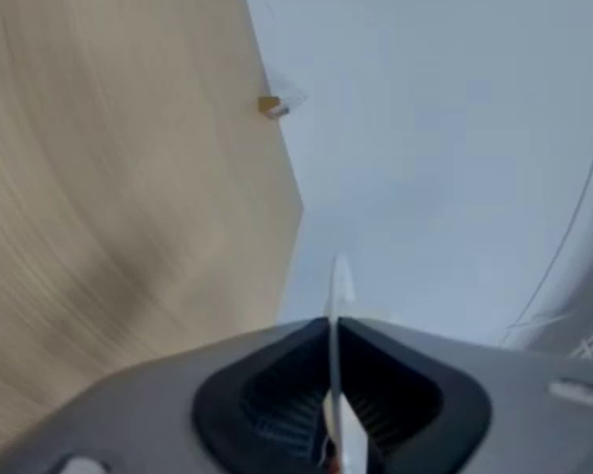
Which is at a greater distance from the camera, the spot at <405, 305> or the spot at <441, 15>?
The spot at <405, 305>.

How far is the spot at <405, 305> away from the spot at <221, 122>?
About 52.9 inches.

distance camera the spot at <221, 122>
About 17.1 inches.

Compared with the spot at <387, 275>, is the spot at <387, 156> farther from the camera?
No.

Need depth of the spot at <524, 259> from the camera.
About 39.0 inches.

